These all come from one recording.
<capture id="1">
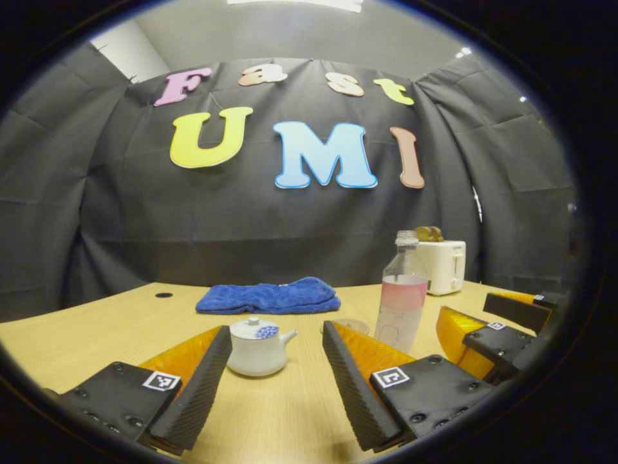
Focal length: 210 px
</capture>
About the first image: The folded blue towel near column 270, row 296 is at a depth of 0.49 metres.
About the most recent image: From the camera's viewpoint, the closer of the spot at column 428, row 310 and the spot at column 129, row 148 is the spot at column 428, row 310.
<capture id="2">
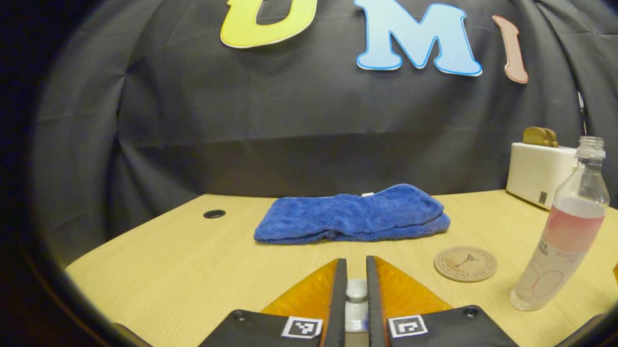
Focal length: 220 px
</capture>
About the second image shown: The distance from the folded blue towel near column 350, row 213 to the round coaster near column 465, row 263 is 0.23 metres.
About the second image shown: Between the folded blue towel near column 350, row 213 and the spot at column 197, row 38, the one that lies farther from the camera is the spot at column 197, row 38.
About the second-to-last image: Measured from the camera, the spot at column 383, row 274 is 0.24 metres away.
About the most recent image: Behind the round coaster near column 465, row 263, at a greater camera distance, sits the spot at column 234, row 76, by 0.33 metres.
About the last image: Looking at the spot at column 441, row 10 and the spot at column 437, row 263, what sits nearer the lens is the spot at column 437, row 263.
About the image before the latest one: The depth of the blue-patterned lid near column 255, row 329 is 0.22 metres.
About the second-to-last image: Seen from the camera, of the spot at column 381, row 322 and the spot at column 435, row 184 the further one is the spot at column 435, row 184.
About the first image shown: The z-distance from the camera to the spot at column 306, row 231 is 0.71 metres.
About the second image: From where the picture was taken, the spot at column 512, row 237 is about 0.24 metres away.
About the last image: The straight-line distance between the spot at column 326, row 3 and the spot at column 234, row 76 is 0.37 metres.
